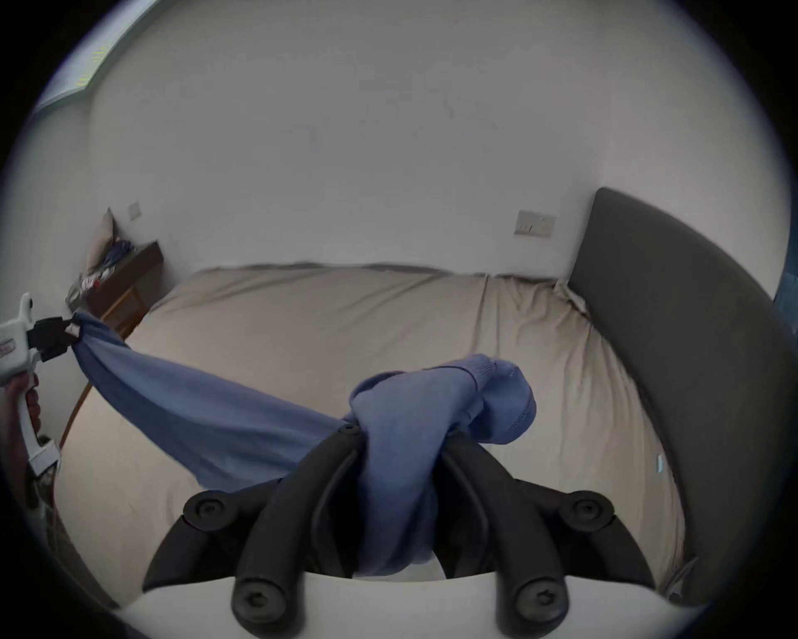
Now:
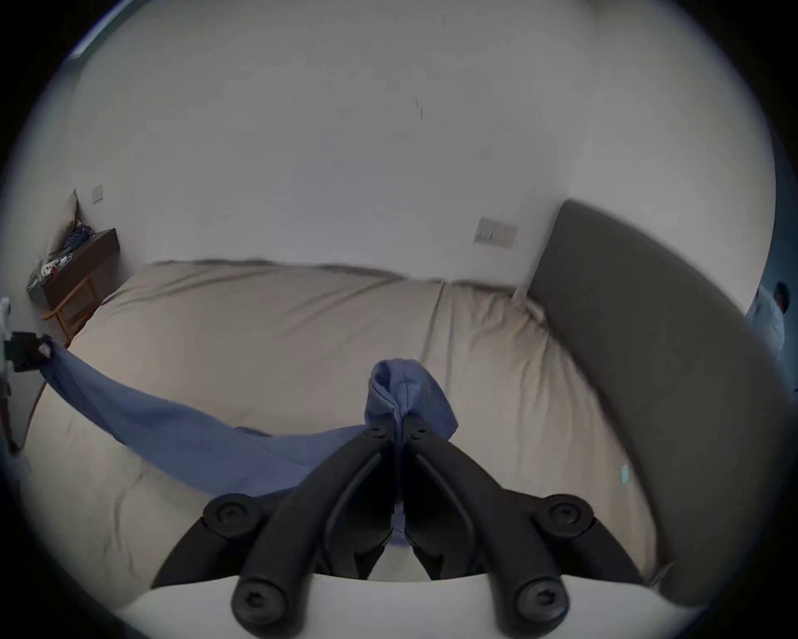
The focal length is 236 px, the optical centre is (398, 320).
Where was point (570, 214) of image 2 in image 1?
[604, 202]
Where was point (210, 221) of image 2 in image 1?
[254, 228]
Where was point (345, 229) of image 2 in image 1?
[389, 229]
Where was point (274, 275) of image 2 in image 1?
[323, 276]
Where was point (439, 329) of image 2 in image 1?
[486, 322]
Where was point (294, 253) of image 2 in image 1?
[340, 255]
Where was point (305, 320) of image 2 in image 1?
[358, 318]
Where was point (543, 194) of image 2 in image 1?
[577, 183]
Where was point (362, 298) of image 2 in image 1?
[410, 295]
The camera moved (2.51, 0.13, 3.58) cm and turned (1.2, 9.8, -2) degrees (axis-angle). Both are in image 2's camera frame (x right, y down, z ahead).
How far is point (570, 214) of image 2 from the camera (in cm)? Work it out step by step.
In image 1: (604, 202)
Lens distortion: too large to triangulate
Estimated depth ≈ 69.3 cm
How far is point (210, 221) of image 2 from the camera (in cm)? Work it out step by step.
In image 1: (254, 228)
Lens distortion: too large to triangulate
Estimated depth ≈ 70.4 cm
